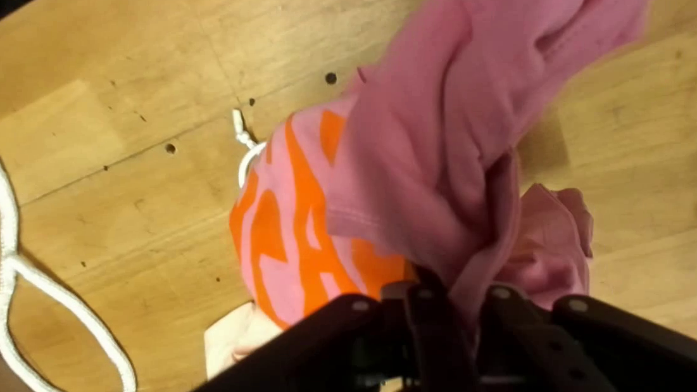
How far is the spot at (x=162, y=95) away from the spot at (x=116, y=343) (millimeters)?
about 286 millimeters
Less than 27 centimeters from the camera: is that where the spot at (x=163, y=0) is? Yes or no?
no
